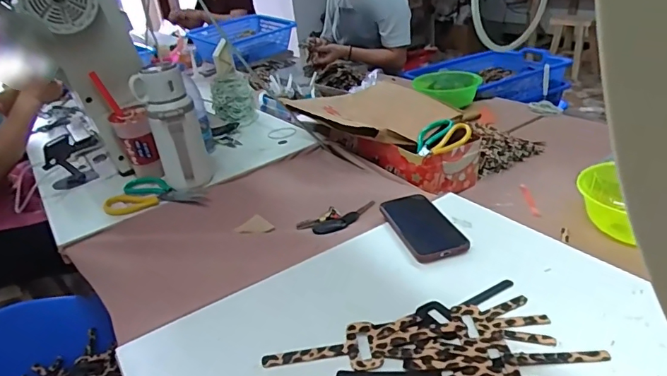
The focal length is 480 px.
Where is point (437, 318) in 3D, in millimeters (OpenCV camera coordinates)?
(115, 144, 530)

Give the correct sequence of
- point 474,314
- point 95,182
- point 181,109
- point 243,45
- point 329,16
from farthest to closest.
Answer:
point 243,45, point 329,16, point 95,182, point 181,109, point 474,314

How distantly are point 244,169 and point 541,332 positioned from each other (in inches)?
23.63

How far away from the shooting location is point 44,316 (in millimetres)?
862

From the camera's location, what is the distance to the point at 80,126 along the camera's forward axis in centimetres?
140.7

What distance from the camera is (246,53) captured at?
2.218 metres

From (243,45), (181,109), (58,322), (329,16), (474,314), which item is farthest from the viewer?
(243,45)

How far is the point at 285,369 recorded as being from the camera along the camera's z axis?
489 millimetres

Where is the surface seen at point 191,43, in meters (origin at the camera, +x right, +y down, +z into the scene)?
(-0.683, -0.693, 2.304)

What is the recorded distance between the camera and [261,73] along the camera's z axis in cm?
183.0

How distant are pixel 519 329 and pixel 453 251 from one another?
5.67 inches

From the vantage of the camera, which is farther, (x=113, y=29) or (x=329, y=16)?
(x=329, y=16)

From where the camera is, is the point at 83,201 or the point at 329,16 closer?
the point at 83,201

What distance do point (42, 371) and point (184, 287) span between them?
366mm

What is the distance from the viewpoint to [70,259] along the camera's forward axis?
76.3cm

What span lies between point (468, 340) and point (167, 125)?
574 mm

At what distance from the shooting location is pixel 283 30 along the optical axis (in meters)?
2.315

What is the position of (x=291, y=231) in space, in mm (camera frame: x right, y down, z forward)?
(-67, 69, 768)

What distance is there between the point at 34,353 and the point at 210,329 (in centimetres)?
54.1

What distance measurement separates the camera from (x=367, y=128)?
850 millimetres

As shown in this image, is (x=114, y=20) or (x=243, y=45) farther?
(x=243, y=45)

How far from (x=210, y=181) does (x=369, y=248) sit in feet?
1.224

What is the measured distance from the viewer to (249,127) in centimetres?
111.8
